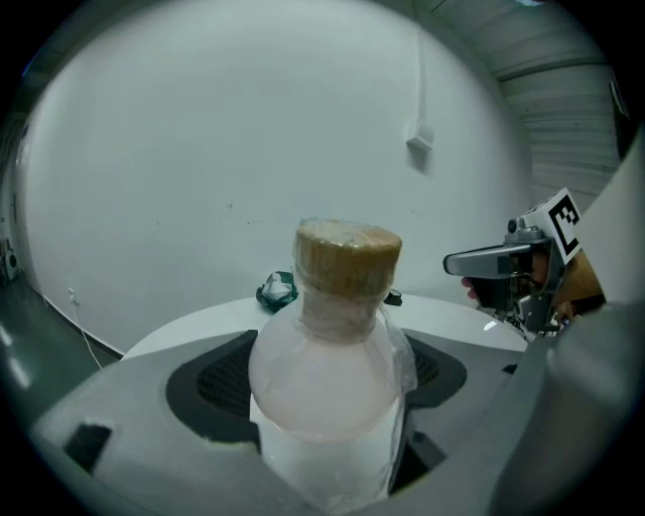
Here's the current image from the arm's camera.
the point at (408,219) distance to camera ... 48.3 cm
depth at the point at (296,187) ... 38.4 cm
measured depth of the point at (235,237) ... 38.6 cm
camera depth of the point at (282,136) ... 33.3 cm
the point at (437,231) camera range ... 52.6 cm
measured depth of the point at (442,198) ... 48.7 cm
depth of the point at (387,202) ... 45.0 cm
